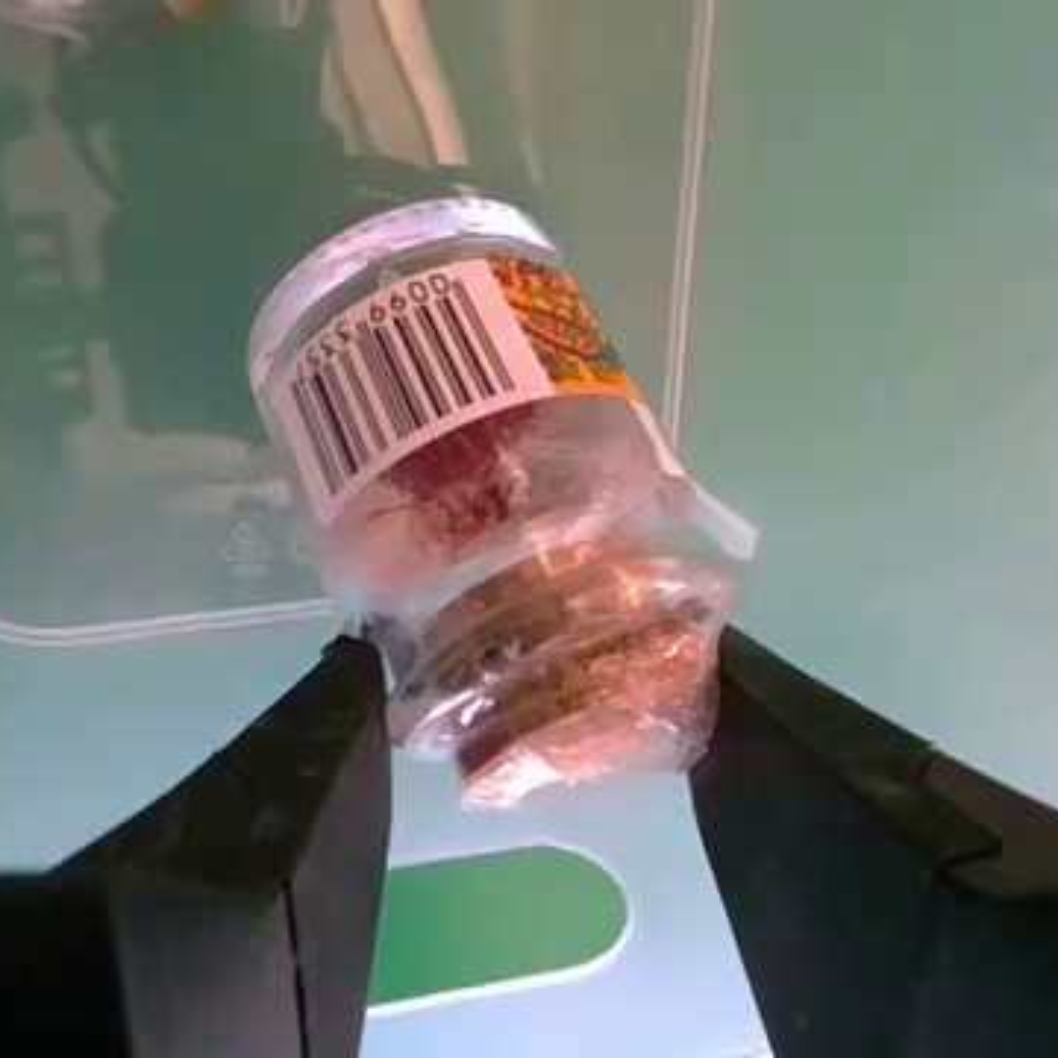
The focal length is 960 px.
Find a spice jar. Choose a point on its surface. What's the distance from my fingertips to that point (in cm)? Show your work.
Where the fingertips would meet: at (524, 683), depth ≈ 10.9 cm
Spice jar: at (492, 486), depth ≈ 8.9 cm
Ahead = object depth - fingertip depth = 8.9 - 10.9 = -2.0 cm
Right of the fingertips ≈ -0.5 cm
Down from the fingertips ≈ -2.2 cm
Total distance = sqrt(ahead^2 + right^2 + down^2) = sqrt((-2.0)^2 + (-0.5)^2 + (-2.2)^2) = 3.0 cm
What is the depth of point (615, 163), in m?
0.13
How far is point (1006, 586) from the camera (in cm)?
18.2
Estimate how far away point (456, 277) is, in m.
0.10
